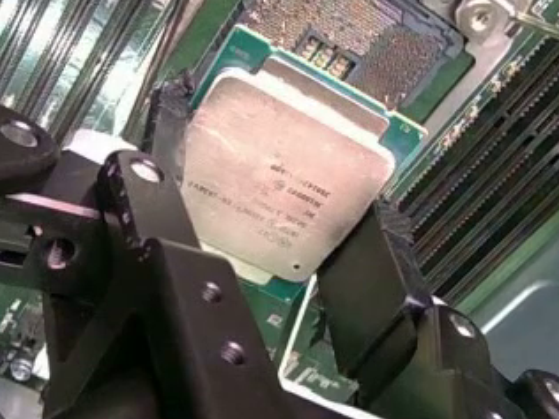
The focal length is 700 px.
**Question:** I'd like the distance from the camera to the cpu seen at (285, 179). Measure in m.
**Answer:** In camera coordinates, the cpu seen at (285, 179) has a depth of 0.148 m.

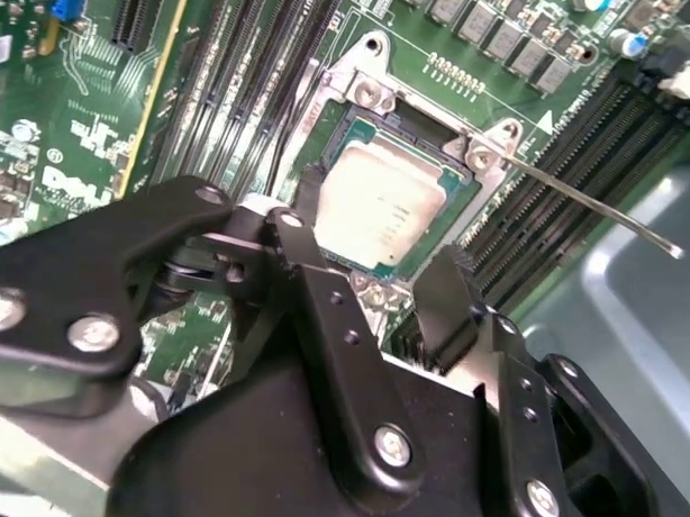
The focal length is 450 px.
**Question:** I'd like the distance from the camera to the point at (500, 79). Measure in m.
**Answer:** In camera coordinates, the point at (500, 79) has a depth of 0.146 m.

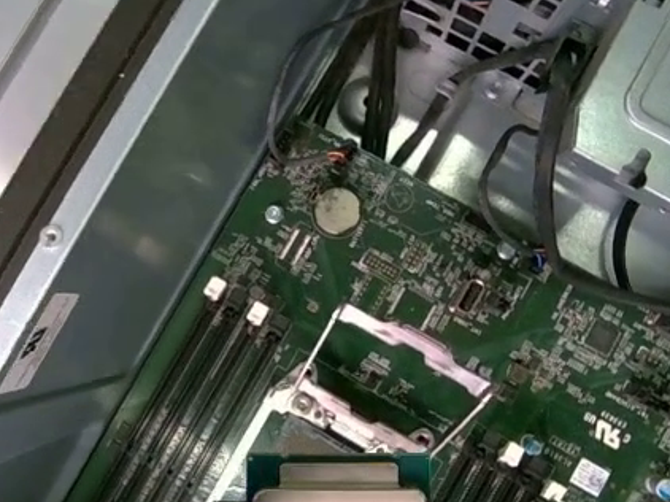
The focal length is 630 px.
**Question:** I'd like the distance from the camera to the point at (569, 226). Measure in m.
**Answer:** In camera coordinates, the point at (569, 226) has a depth of 0.289 m.

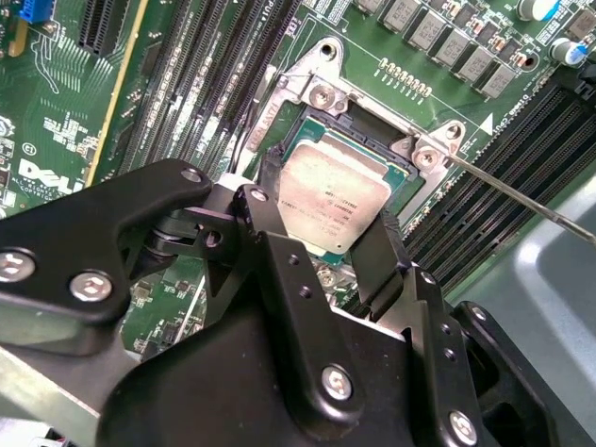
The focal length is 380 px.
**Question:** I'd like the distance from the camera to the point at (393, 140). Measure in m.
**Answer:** In camera coordinates, the point at (393, 140) has a depth of 0.141 m.

